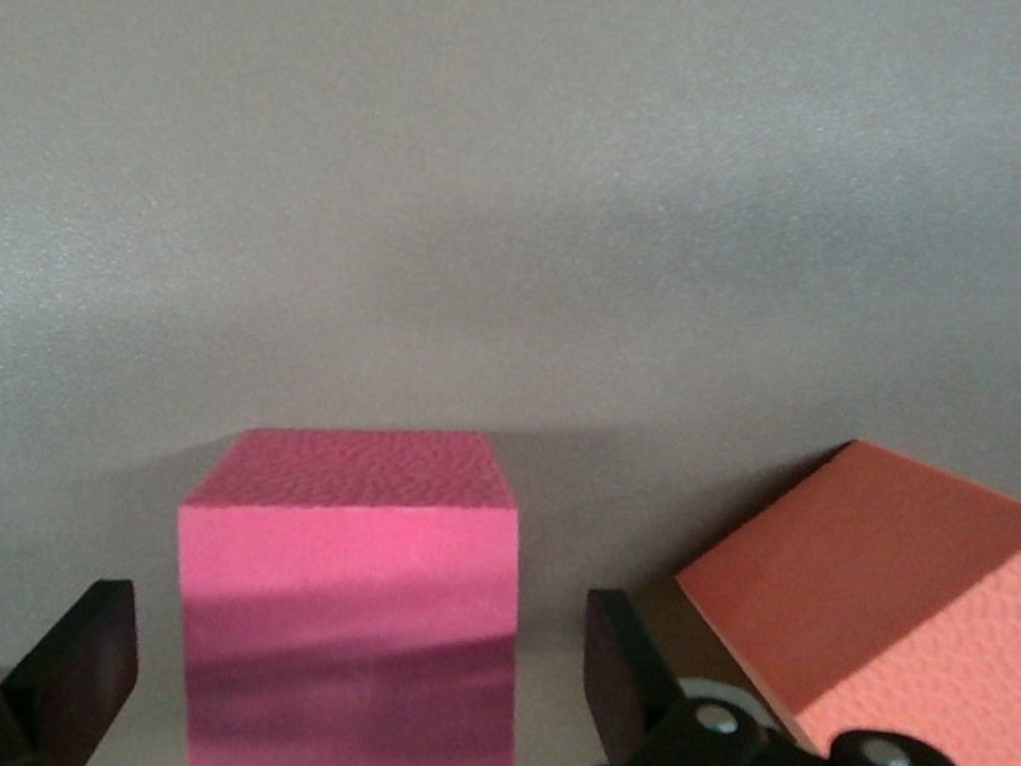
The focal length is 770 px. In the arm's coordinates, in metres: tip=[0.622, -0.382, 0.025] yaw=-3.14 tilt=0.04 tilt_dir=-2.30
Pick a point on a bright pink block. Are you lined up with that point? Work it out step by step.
Bright pink block: at (349, 614)
Going straight down, the gripper lands at: (361, 626)
Gap right in the image ~ -0.001 m
Gap up in the image ~ 0.015 m
Image right, in the arm's axes = (cos(yaw), sin(yaw)) = (cos(-3.14), sin(-3.14)) = (-1.000, -0.002)
Image up, in the arm's axes = (-sin(yaw), cos(yaw)) = (0.002, -1.000)
Move = gap right * image right + gap up * image up = -0.001 * (-1.000, -0.002) + 0.015 * (0.002, -1.000) = (0.001, -0.015) m
Target = tip + move = (0.622, -0.382) + (0.001, -0.015) = (0.623, -0.397) m
Length of the move = sqrt(0.001**2 + (-0.015)**2) = 0.015 m
Lined up (within 0.02 m)? 0.015 < 0.02, so yes
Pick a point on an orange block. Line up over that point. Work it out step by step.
Orange block: at (881, 598)
Going straight down, the gripper lands at: (361, 626)
Gap right in the image ~ 0.101 m
Gap up in the image ~ 0.010 m
Image right, in the arm's axes = (cos(yaw), sin(yaw)) = (cos(-3.14), sin(-3.14)) = (-1.000, -0.002)
Image up, in the arm's axes = (-sin(yaw), cos(yaw)) = (0.002, -1.000)
Move = gap right * image right + gap up * image up = 0.101 * (-1.000, -0.002) + 0.010 * (0.002, -1.000) = (-0.101, -0.010) m
Target = tip + move = (0.622, -0.382) + (-0.101, -0.010) = (0.521, -0.392) m
Length of the move = sqrt((-0.101)**2 + (-0.010)**2) = 0.101 m
Lined up to begin with (within 0.02 m)? 0.101 >= 0.02, so no
